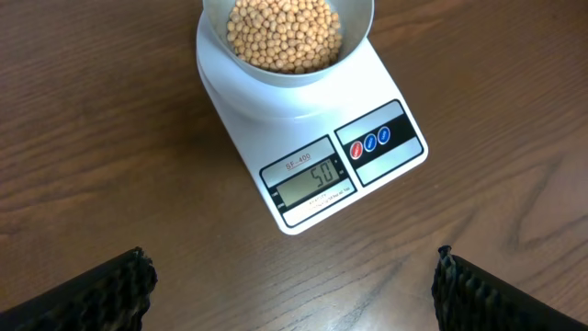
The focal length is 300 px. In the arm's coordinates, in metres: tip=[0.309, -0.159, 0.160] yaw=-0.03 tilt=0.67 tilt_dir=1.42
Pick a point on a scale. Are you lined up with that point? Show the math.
Scale: at (327, 138)
Where the gripper would land if it went straight down: (277, 244)
Offset right in the picture ≈ 0.040 m
Offset up in the picture ≈ 0.089 m
Picture right, in the arm's axes = (cos(yaw), sin(yaw)) = (cos(-0.03), sin(-0.03)) = (1.000, -0.030)
Picture up, in the arm's axes = (-sin(yaw), cos(yaw)) = (0.030, 1.000)
Move = offset right × picture right + offset up × picture up = 0.040 × (1.000, -0.030) + 0.089 × (0.030, 1.000) = (0.043, 0.088) m
New position = tip + move = (0.309, -0.159) + (0.043, 0.088) = (0.352, -0.071) m
Distance to move = √(0.043² + 0.088²) = 0.098 m
Lined up (within 0.02 m)? 0.098 ≥ 0.02, so no
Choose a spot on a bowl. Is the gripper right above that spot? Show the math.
Bowl: at (360, 24)
Where the gripper would land if it went straight down: (277, 244)
Offset right in the picture ≈ 0.056 m
Offset up in the picture ≈ 0.163 m
Picture right, in the arm's axes = (cos(yaw), sin(yaw)) = (cos(-0.03), sin(-0.03)) = (1.000, -0.030)
Picture up, in the arm's axes = (-sin(yaw), cos(yaw)) = (0.030, 1.000)
Move = offset right × picture right + offset up × picture up = 0.056 × (1.000, -0.030) + 0.163 × (0.030, 1.000) = (0.061, 0.161) m
New position = tip + move = (0.309, -0.159) + (0.061, 0.161) = (0.370, 0.002) m
Distance to move = √(0.061² + 0.161²) = 0.172 m
Lined up (within 0.02 m)? 0.172 ≥ 0.02, so no
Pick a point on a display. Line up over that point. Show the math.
Display: at (317, 178)
Where the gripper would land if it went straight down: (277, 244)
Offset right in the picture ≈ 0.031 m
Offset up in the picture ≈ 0.055 m
Picture right, in the arm's axes = (cos(yaw), sin(yaw)) = (cos(-0.03), sin(-0.03)) = (1.000, -0.030)
Picture up, in the arm's axes = (-sin(yaw), cos(yaw)) = (0.030, 1.000)
Move = offset right × picture right + offset up × picture up = 0.031 × (1.000, -0.030) + 0.055 × (0.030, 1.000) = (0.033, 0.054) m
New position = tip + move = (0.309, -0.159) + (0.033, 0.054) = (0.342, -0.105) m
Distance to move = √(0.033² + 0.054²) = 0.063 m
Lined up to begin with (within 0.02 m)? 0.063 ≥ 0.02, so no
